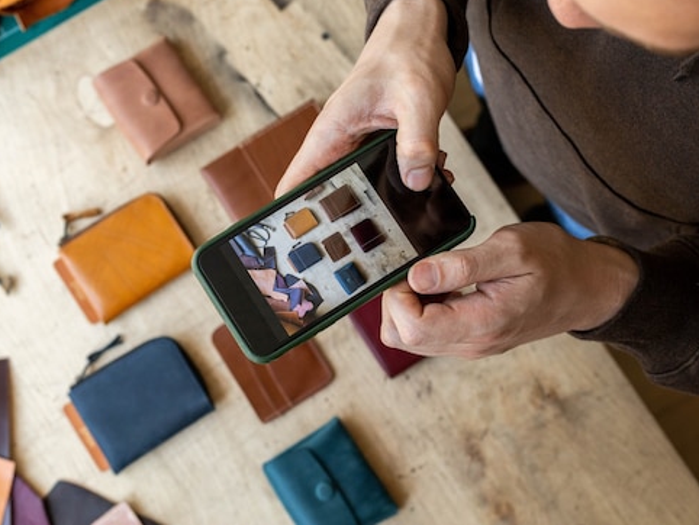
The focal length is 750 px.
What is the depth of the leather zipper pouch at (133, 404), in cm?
81.1
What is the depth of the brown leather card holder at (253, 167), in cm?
83.8
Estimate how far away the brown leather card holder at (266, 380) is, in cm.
81.2
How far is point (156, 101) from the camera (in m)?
0.863
